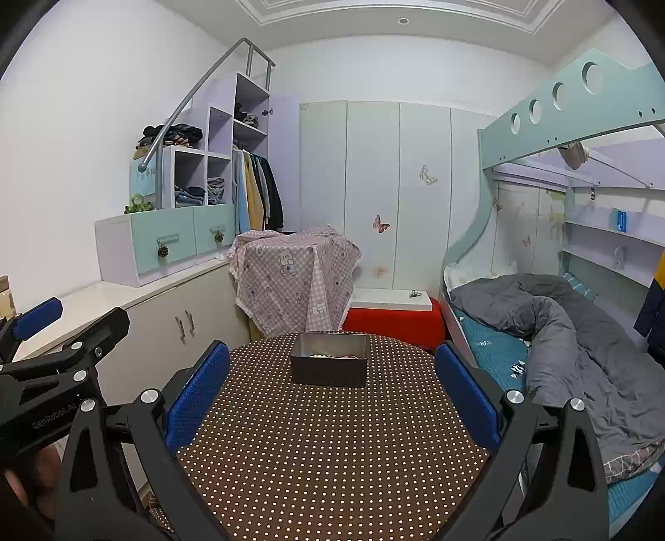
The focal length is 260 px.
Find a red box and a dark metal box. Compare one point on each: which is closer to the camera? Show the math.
Red box: pixel (395, 322), depth ≈ 165.0 cm
Dark metal box: pixel (329, 364), depth ≈ 44.7 cm
Depths: 44.7 < 165.0
Closer: dark metal box
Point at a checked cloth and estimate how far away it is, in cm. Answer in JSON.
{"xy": [291, 274], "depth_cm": 129.4}
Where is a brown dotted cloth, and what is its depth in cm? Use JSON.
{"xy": [333, 449], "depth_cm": 31.1}
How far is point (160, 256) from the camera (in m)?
0.899
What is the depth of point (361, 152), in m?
1.758
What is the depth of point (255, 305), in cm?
138.6
